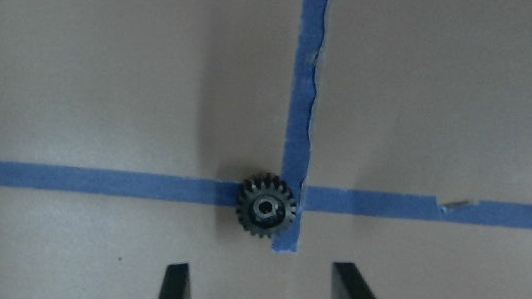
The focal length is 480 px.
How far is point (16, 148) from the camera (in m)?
0.177
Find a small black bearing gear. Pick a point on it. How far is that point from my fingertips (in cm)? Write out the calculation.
Where the fingertips would meet: at (260, 290), depth: about 16.0 cm
Small black bearing gear: at (267, 206), depth: about 17.4 cm
Forward = object depth - fingertip depth = 17.4 - 16.0 = 1.4 cm
Right of the fingertips: about 0.4 cm
Down from the fingertips: about -2.6 cm
Straight-line distance = sqrt(forward^2 + right^2 + down^2) = sqrt(1.4^2 + 0.4^2 + (-2.6)^2) = 3.0 cm
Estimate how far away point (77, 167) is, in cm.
17.8
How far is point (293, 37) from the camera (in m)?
0.167
